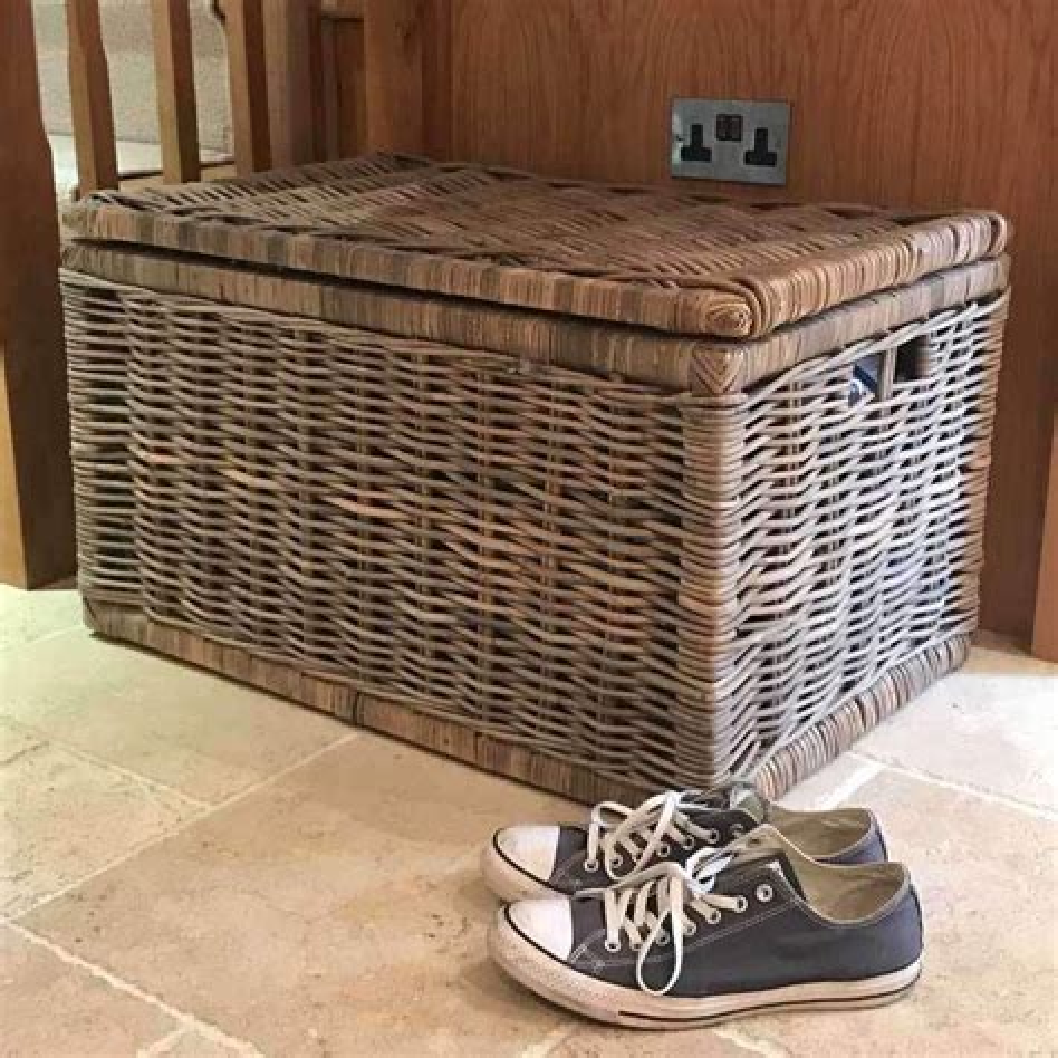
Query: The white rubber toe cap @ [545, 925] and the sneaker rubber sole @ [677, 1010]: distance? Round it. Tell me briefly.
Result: Around 0.1 metres, point to point.
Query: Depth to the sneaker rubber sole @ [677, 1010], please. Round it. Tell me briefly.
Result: The sneaker rubber sole @ [677, 1010] sits about 1.7 metres away.
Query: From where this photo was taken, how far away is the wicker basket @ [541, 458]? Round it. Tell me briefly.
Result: The depth is 2.0 metres.
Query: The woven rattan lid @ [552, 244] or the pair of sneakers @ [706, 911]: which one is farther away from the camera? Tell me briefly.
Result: My answer is the woven rattan lid.
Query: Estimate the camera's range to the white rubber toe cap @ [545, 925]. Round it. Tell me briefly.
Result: It's 1.8 metres away.
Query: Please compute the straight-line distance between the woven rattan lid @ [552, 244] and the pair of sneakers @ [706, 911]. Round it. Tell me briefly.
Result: Roughly 0.6 metres.
